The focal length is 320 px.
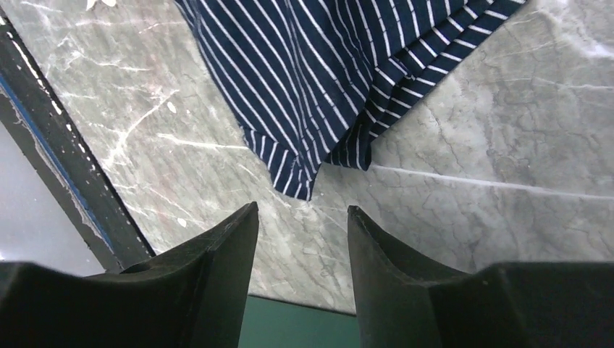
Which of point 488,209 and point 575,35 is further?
point 488,209

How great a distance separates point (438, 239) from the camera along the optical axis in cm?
17.3

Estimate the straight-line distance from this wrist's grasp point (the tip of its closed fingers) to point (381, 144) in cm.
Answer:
5.6

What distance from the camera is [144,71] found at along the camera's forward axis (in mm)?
219

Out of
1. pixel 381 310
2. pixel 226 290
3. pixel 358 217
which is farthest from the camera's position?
pixel 358 217

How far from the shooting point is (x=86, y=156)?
301 mm

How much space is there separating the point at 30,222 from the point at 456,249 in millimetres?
557

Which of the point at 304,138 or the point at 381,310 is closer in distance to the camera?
the point at 381,310

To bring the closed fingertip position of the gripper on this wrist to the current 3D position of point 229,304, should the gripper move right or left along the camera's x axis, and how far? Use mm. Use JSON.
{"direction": "left", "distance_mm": 21}

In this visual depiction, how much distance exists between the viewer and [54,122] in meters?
0.301

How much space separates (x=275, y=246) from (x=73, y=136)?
8.96 inches

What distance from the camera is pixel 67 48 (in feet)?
0.805

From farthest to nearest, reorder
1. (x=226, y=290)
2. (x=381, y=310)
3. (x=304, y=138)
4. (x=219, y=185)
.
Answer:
(x=219, y=185)
(x=304, y=138)
(x=226, y=290)
(x=381, y=310)

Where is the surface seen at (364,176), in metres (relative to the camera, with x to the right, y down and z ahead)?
(0.029, 0.002, 0.177)

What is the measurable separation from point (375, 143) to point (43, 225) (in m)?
0.485

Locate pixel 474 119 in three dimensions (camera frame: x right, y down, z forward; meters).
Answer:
(0.072, -0.024, 0.140)

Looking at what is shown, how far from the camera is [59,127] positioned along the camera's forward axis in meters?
0.301

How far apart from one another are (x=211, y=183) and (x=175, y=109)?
5.9cm

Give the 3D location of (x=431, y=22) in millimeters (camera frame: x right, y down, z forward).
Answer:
(48, -60, 126)

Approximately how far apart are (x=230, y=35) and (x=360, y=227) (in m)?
0.101

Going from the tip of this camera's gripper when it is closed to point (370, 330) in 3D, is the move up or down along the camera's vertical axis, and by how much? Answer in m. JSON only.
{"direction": "down", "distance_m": 0.025}

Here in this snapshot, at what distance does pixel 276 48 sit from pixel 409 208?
0.107 m

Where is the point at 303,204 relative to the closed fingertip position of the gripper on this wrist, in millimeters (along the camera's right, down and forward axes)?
(-1, 2, 57)

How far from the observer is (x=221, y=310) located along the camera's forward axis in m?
0.091

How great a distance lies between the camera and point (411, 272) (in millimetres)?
71

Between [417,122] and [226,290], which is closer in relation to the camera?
[226,290]

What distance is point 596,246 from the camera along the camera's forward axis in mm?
140
